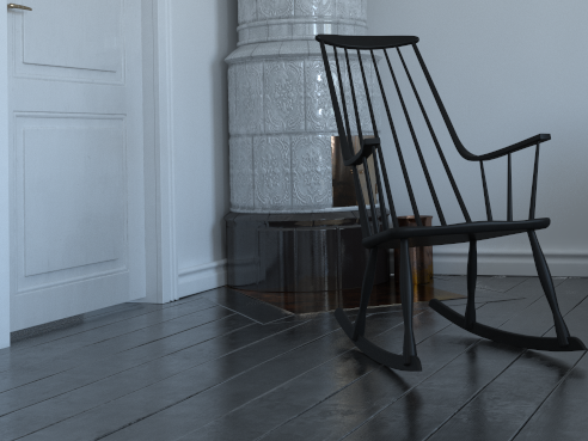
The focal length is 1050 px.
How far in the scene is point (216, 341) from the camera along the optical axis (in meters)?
3.52

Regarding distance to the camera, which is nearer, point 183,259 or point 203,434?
point 203,434

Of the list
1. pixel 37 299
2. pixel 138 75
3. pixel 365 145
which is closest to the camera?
pixel 365 145

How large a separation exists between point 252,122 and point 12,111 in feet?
4.10

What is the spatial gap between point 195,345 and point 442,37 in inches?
86.3

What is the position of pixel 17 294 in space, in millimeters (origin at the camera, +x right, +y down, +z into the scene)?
(-940, 244, 3731)

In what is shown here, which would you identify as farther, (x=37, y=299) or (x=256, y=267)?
(x=256, y=267)

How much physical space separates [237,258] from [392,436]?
249cm

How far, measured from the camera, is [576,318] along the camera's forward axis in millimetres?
3668

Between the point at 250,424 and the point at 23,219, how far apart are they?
5.26ft

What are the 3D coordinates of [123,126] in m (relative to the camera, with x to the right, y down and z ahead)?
(-0.68, -0.38, 4.28)

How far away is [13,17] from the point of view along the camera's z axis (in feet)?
12.0

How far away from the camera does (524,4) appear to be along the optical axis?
15.6 feet

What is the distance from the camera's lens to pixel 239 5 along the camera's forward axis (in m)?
4.78

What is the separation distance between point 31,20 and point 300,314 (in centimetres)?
144

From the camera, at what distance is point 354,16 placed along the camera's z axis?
4.68 m

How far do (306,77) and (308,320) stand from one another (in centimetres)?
119

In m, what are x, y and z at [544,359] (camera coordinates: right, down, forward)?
(0.71, 0.39, 3.02)

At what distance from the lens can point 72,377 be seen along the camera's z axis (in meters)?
3.06

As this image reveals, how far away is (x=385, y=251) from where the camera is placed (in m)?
4.79

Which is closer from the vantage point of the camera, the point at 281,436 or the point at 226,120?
the point at 281,436

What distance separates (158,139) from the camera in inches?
172

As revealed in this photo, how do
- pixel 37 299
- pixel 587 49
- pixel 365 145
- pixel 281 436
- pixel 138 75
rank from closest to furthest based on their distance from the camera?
1. pixel 281 436
2. pixel 365 145
3. pixel 37 299
4. pixel 138 75
5. pixel 587 49
